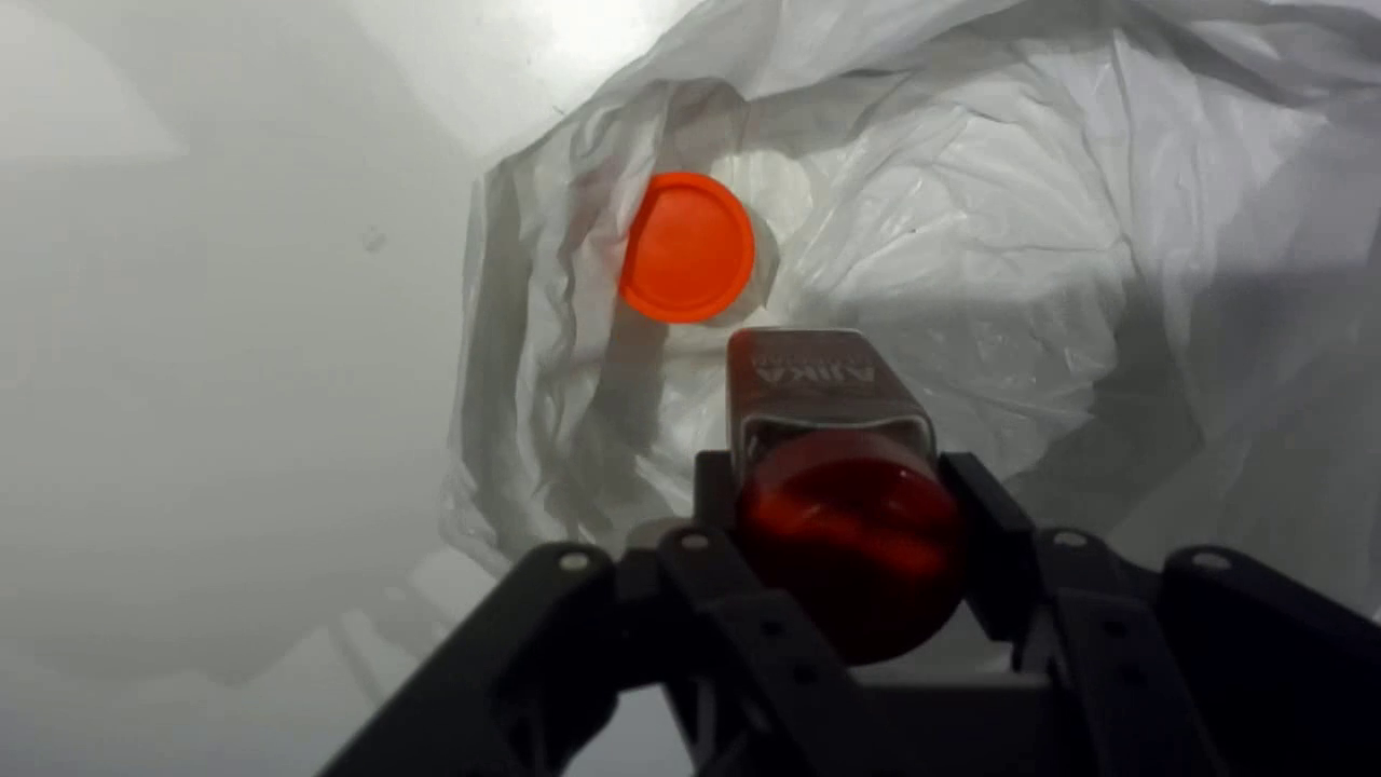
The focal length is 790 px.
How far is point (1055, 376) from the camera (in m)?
0.320
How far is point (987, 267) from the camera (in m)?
0.309
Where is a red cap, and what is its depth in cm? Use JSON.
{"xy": [687, 260], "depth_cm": 26.7}
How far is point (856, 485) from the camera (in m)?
0.143
